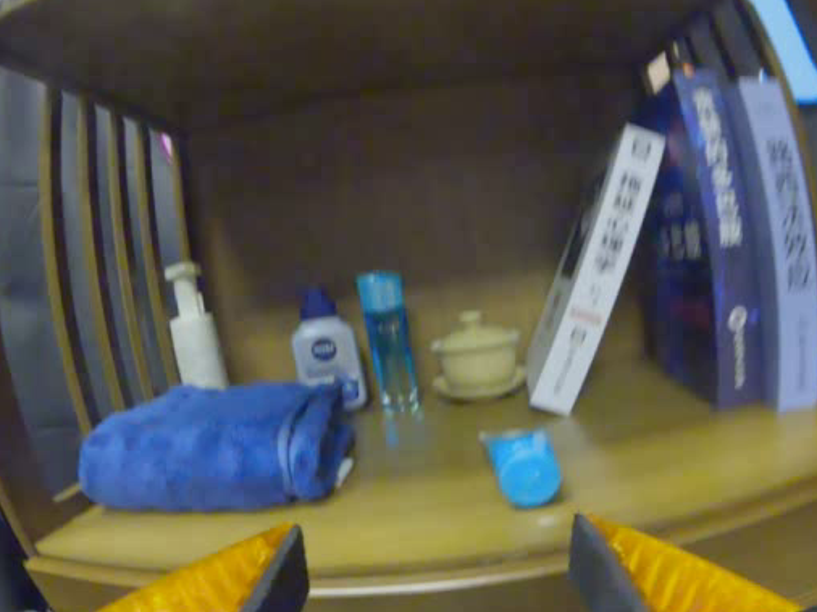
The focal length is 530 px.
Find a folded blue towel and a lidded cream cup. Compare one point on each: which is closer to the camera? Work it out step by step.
Folded blue towel: at (215, 449), depth ~ 27.4 cm
Lidded cream cup: at (475, 356), depth ~ 44.1 cm
Compare the depths: 27.4 < 44.1
Answer: folded blue towel
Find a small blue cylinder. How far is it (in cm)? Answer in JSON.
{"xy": [523, 467], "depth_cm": 25.0}
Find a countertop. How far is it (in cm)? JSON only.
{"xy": [685, 454], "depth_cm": 27.4}
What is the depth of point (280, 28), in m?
0.332
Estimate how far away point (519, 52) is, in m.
0.446
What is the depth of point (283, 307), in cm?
54.1
